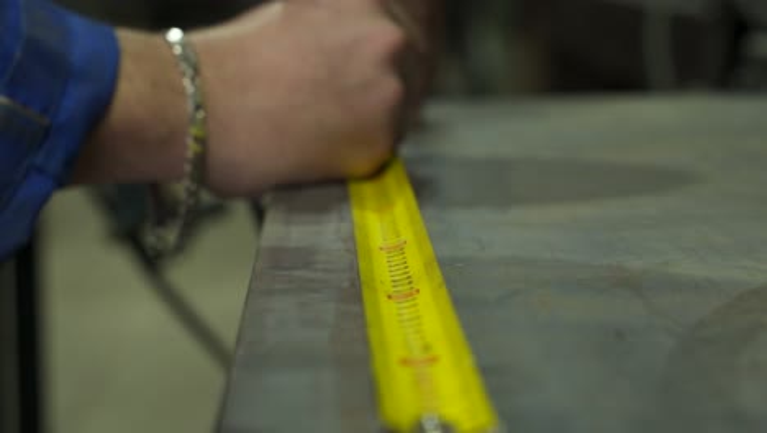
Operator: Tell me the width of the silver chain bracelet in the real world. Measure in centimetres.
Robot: 0.7 centimeters
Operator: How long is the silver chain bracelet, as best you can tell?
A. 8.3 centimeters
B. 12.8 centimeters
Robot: A.
